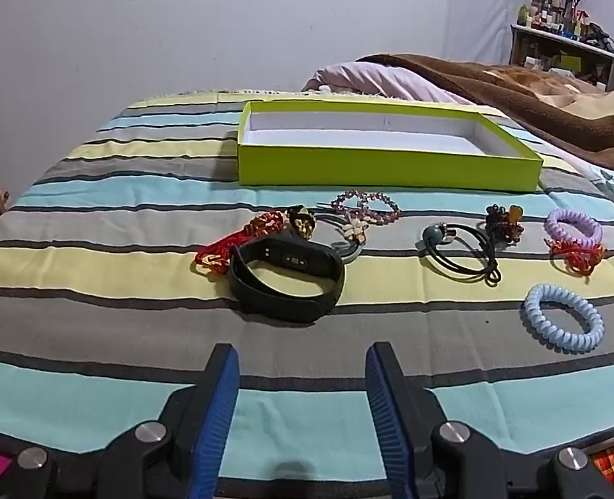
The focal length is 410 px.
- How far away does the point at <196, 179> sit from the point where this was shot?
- approx. 32.9 cm
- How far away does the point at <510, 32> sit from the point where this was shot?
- approx. 206.1 cm
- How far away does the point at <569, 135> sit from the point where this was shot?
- approx. 69.0 cm
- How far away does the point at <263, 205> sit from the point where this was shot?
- approx. 29.7 cm
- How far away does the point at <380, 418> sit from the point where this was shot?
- approx. 9.8 cm
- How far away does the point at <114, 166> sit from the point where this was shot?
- approx. 34.5 cm
